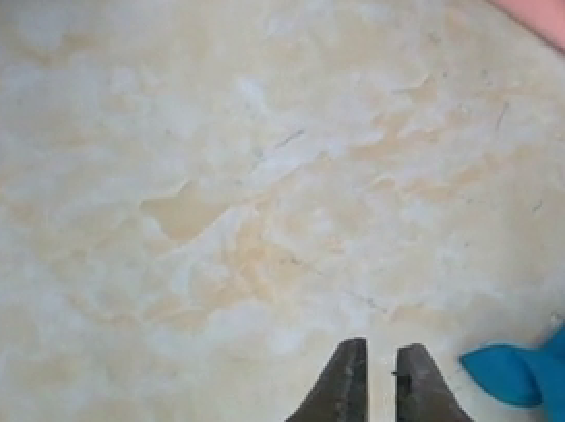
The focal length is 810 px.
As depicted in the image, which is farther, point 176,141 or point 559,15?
point 559,15

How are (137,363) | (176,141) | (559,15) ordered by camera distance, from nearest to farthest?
(137,363) → (176,141) → (559,15)

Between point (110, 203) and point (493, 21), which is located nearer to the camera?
point (110, 203)

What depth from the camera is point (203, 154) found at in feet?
1.419

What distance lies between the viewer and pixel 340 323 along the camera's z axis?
405 millimetres

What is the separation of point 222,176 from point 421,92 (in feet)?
0.404

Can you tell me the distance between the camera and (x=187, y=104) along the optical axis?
442 millimetres

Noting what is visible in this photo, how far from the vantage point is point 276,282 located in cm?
41.0

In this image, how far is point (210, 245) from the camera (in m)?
0.415

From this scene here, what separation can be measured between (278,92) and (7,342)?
188mm

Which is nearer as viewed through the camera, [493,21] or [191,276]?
[191,276]

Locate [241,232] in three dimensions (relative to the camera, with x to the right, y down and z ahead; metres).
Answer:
(-0.020, 0.011, 0.419)

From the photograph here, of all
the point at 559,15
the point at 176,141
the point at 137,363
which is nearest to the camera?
the point at 137,363

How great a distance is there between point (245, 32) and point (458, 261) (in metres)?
0.173

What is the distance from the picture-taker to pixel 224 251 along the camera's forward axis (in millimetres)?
414

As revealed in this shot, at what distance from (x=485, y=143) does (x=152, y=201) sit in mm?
184

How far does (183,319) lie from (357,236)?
9.8 centimetres

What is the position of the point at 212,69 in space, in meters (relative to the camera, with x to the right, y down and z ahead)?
(-0.037, -0.076, 0.451)

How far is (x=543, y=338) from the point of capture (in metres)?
0.411

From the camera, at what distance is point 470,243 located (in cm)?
42.6

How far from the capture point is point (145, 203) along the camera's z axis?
0.420 meters

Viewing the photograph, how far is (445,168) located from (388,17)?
0.322 feet

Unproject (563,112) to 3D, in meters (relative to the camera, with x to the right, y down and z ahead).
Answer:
(0.164, -0.058, 0.460)
